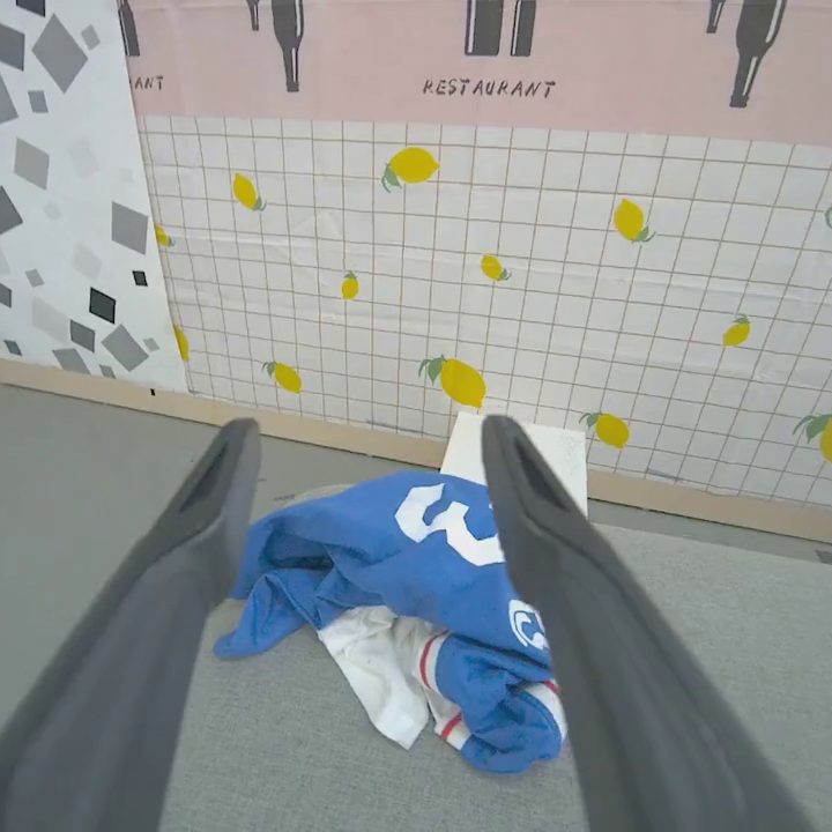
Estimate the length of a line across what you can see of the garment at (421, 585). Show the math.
Physical span ≈ 16.0 cm
Opposite edges: (376, 726), (457, 477)
Apparent span = sqrt((457 - 376)^2 + (726 - 477)^2) = 262 px
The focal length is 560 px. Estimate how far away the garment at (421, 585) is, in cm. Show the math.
Distance = focal length * physical span / apparent span = 560 * 16.0 / 262 = 34.2 cm
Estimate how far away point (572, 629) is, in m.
0.067
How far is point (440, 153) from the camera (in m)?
0.787
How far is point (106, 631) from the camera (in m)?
0.064
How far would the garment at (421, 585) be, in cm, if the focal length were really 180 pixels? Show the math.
Distance = focal length * physical span / apparent span = 180 * 16.0 / 262 = 11.0 cm
